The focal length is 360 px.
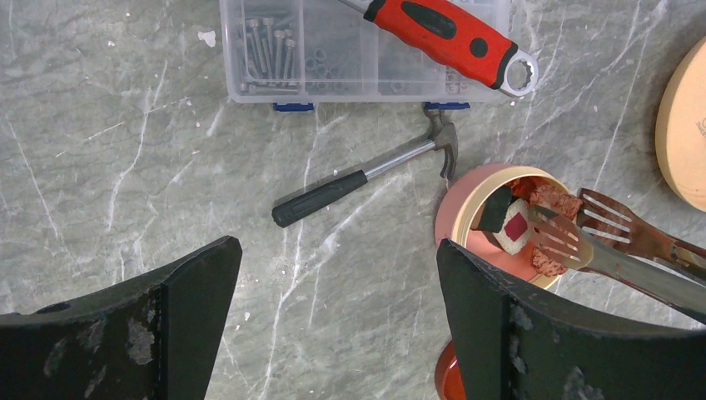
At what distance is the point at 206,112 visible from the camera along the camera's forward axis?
26.7 cm

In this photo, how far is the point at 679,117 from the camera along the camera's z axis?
1.187ft

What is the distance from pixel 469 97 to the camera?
0.27 m

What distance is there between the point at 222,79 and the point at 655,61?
406mm

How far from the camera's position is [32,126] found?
24.3 cm

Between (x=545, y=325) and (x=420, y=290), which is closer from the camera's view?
(x=545, y=325)

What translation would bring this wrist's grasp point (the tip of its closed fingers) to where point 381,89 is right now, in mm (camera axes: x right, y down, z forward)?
(27, -97, 103)

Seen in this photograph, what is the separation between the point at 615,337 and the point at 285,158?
0.853ft

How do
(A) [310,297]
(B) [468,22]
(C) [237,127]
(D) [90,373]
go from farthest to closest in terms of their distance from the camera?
(A) [310,297] > (C) [237,127] > (B) [468,22] > (D) [90,373]

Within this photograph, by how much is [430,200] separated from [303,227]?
11.6 centimetres

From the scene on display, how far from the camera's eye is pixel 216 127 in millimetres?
271

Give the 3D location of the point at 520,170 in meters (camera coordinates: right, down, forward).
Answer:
(0.134, -0.025, 0.285)

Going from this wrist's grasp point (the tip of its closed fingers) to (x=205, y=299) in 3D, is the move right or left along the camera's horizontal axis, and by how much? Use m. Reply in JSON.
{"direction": "left", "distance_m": 0.041}

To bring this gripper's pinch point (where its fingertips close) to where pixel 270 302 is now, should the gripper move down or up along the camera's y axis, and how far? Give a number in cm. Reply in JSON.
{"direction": "down", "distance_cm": 6.9}

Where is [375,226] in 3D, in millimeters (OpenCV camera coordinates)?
(21, 21, 318)

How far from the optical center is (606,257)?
0.820 feet

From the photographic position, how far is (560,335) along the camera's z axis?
6.2 centimetres

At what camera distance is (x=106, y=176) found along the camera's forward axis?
0.855 feet

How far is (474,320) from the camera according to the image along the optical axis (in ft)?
0.34

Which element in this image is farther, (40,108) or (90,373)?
(40,108)

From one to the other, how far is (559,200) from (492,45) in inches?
5.38

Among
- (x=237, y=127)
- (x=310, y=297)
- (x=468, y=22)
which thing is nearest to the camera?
(x=468, y=22)

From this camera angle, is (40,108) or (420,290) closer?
(40,108)

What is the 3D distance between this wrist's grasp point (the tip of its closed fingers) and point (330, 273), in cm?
17.5

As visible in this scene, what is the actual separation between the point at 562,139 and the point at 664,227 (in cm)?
18.3

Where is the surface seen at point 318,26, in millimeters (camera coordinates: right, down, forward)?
(-22, -114, 232)

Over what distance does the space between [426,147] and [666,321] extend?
0.40 metres
